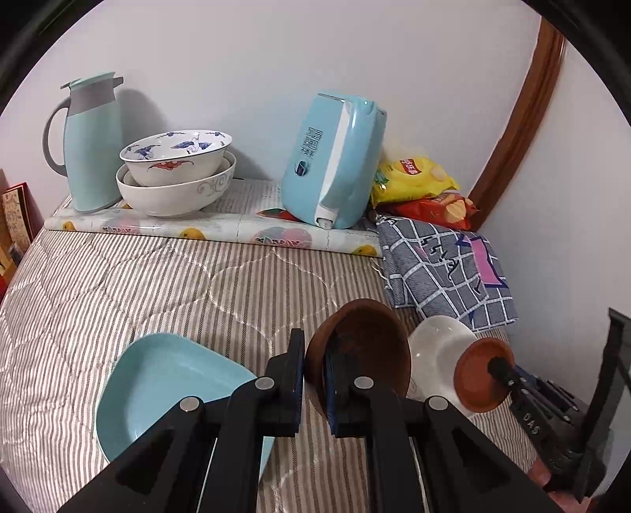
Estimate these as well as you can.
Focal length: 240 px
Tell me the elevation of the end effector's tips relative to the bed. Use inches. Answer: I'd estimate 4.5 in.
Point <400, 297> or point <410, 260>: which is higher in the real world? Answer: Point <410, 260> is higher.
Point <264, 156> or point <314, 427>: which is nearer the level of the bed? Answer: It's point <314, 427>.
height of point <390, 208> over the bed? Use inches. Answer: Its height is 1.3 in.
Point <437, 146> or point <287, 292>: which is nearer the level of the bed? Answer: Point <287, 292> is lower.
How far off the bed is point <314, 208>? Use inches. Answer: Its height is 1.7 in.
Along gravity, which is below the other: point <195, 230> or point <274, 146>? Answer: Point <195, 230> is lower.
